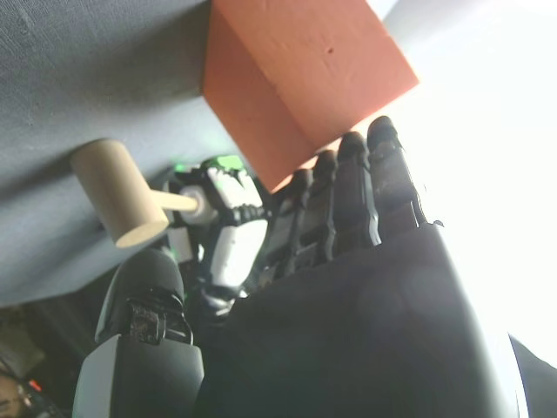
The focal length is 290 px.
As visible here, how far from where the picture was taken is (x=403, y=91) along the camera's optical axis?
18.8 cm

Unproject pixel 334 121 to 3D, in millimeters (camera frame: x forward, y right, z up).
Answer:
(170, 22, 60)

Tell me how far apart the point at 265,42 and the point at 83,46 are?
0.298ft

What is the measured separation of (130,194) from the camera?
0.204m

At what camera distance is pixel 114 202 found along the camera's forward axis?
198mm

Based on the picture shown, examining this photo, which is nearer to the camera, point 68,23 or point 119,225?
point 68,23

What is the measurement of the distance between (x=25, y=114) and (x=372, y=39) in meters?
0.203

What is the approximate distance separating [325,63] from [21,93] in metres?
0.158

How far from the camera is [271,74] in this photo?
0.163m

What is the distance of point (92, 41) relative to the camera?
0.134m

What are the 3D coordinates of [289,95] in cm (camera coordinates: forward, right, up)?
(16.5, -0.5, 7.3)

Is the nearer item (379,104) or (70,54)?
(70,54)

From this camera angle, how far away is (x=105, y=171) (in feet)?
0.660

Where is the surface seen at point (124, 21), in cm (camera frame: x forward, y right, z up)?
(13.6, -8.4, 9.7)

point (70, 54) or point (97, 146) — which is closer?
point (70, 54)

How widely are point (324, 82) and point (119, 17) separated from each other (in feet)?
0.354

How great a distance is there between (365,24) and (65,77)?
174 millimetres

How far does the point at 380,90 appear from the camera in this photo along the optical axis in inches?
7.20

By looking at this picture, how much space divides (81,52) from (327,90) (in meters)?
0.128

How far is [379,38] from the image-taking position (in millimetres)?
186

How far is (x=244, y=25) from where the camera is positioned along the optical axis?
0.532 ft
